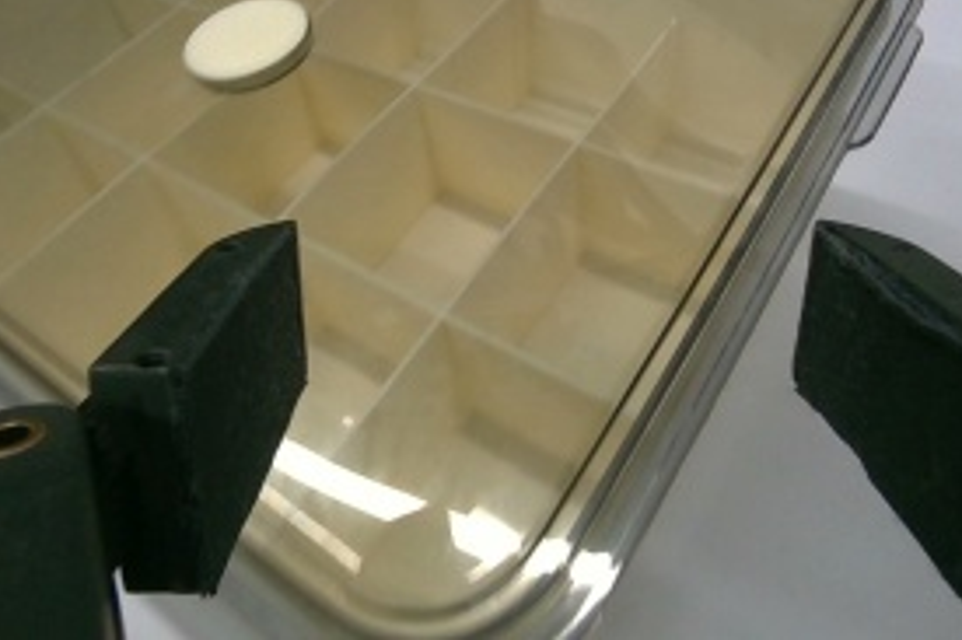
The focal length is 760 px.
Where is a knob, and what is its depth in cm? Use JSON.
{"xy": [246, 43], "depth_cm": 20.3}
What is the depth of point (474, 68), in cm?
25.6
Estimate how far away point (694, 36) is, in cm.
23.7
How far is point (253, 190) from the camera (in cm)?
26.7
